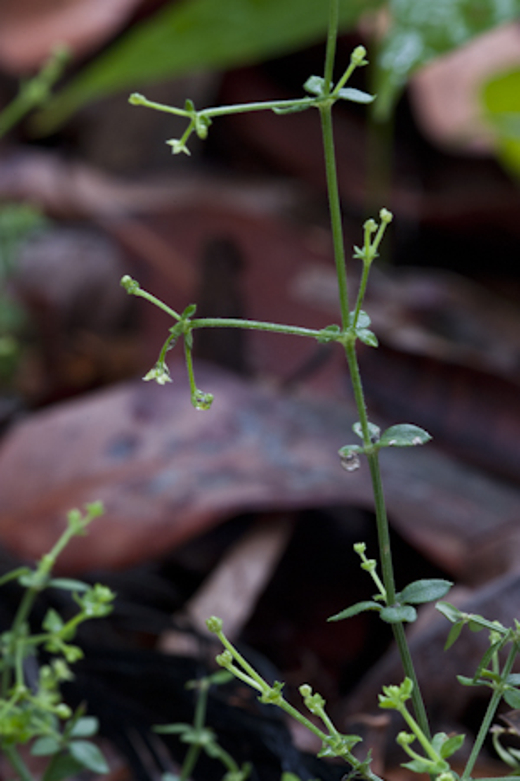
Q1. Now find how far point (127, 667) is from the slender stem near (383, 539).
A1. Somewhere around 9.1 centimetres.

Q2. Compare the depth of point (127, 667) and the green leaf near (423, 591); which is closer to the camera?
A2. Going with the green leaf near (423, 591).

Q3. Is the slender stem near (383, 539) nearer than 8 centimetres to the camera or not?
A3. no

